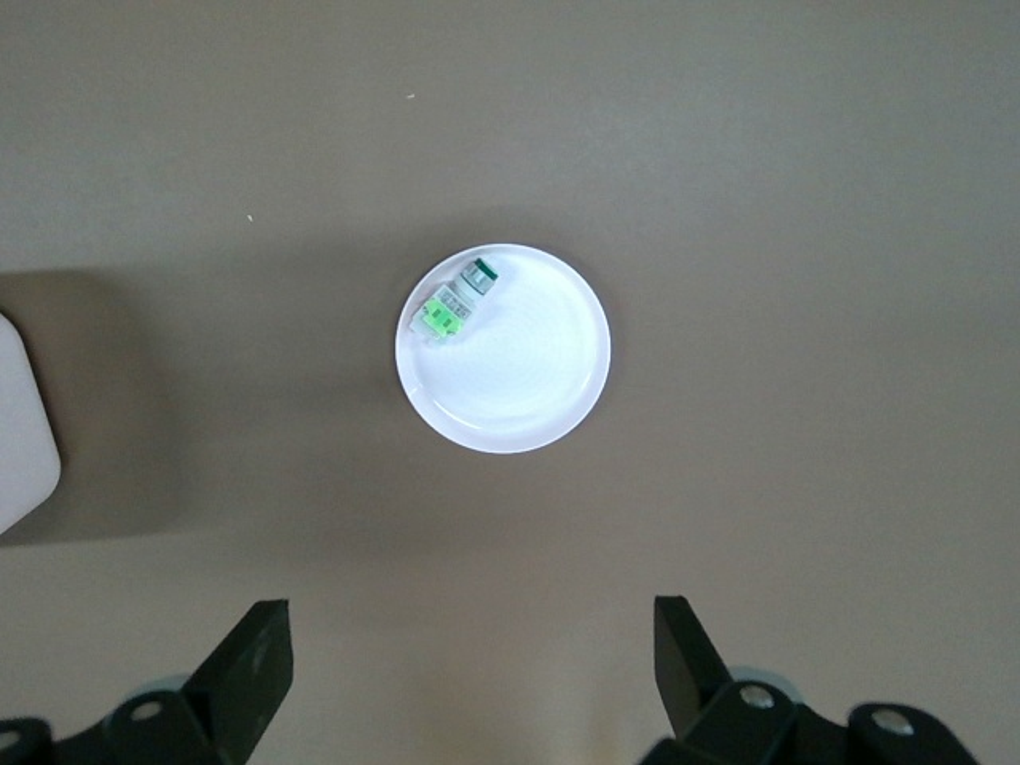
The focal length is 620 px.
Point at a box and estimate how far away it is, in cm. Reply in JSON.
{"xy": [19, 421], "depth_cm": 51.3}
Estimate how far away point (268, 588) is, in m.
0.613
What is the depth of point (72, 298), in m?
0.533
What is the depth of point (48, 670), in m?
0.641
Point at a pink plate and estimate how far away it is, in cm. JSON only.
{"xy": [525, 384], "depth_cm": 55.5}
